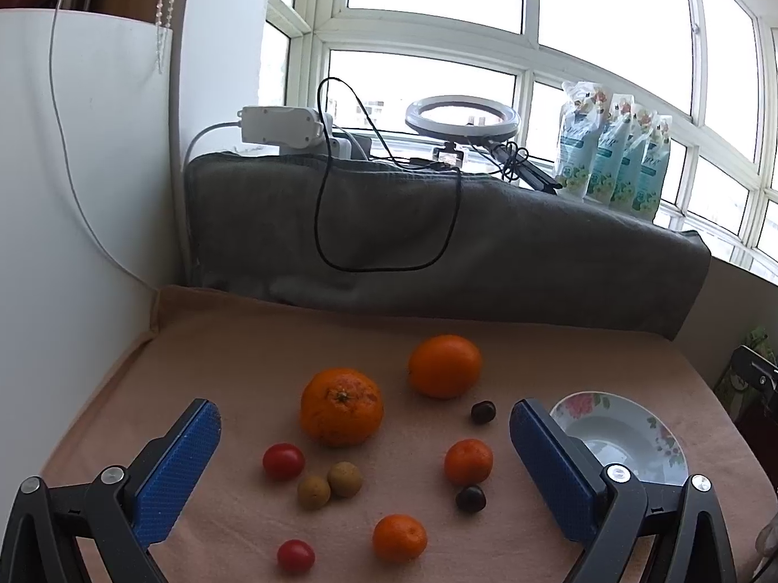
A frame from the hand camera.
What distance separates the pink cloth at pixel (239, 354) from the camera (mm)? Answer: Roughly 374 millimeters from the viewpoint.
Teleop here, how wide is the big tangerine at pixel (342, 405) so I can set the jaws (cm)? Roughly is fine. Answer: I'd put it at 7 centimeters.
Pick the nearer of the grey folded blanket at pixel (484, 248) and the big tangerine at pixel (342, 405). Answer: Looks like the big tangerine.
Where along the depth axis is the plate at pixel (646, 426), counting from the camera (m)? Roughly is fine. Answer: It's roughly 0.27 meters from the lens.
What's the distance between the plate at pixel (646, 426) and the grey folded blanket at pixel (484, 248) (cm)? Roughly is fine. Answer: My estimate is 29 centimeters.
